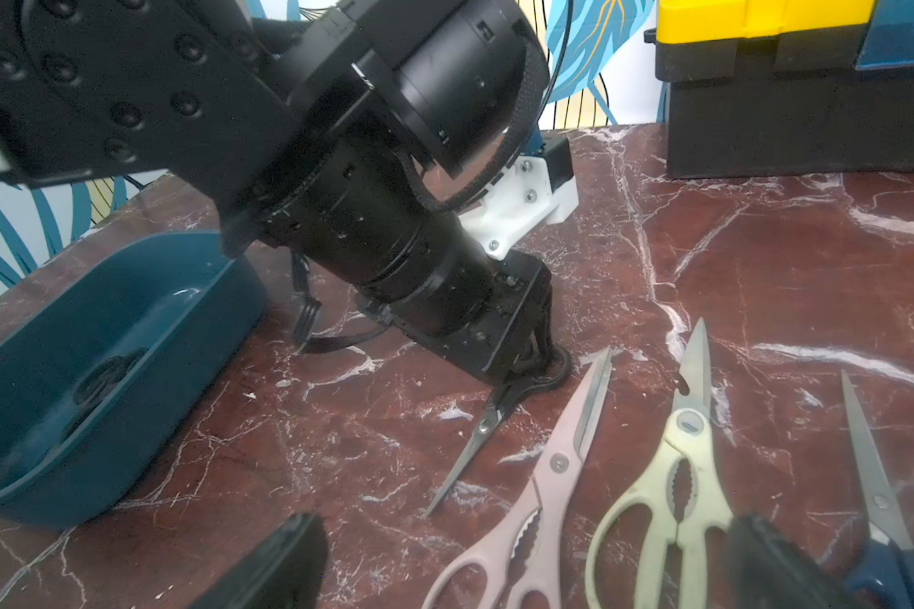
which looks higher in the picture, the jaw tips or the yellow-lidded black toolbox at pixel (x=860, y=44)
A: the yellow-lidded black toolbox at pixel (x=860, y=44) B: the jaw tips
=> A
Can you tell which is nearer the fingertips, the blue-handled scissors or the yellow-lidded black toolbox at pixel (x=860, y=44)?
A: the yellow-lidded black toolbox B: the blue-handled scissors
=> B
